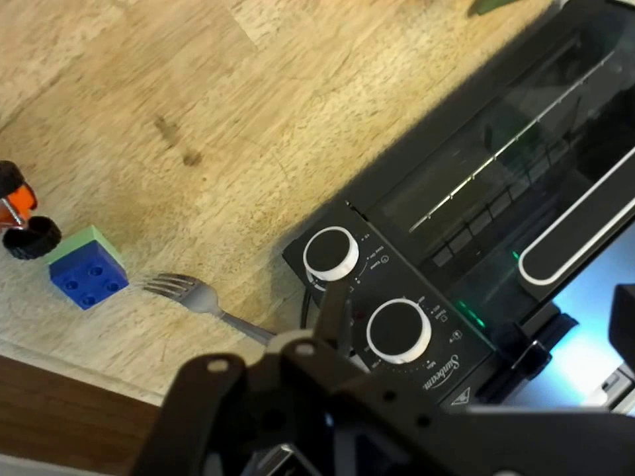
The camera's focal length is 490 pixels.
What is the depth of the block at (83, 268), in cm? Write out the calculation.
Physical size ~ 3.7 cm
Edge pixels: (72, 250), (102, 300)
Size in the image = sqrt((102 - 72)**2 + (300 - 250)**2) = 58 px
Depth = focal length * physical size / size in the image = 490 * 3.7 / 58 = 31.3 cm
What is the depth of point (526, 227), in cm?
35.5
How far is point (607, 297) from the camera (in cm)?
35.5
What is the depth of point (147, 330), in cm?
41.0
